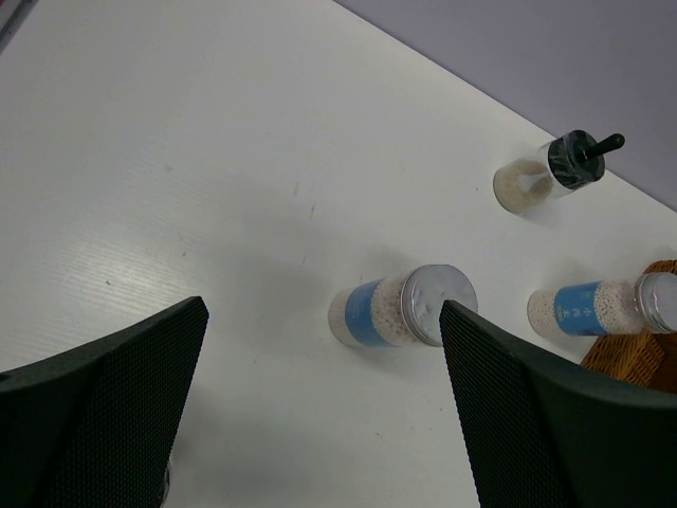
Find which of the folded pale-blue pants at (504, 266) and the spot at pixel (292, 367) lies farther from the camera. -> not visible
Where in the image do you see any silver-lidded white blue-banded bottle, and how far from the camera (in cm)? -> (403, 310), 28.1 cm
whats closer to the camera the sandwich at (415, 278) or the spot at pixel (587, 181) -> not in frame
